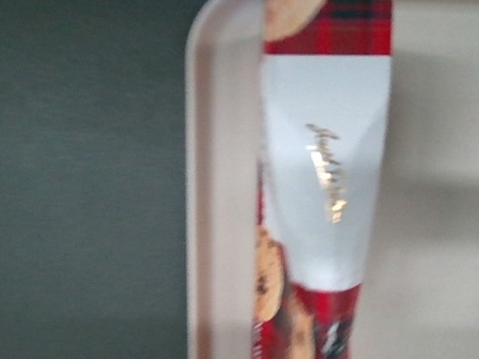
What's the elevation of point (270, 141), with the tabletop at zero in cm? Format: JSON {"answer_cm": 8.8}
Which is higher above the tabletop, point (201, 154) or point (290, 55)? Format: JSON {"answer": "point (290, 55)"}
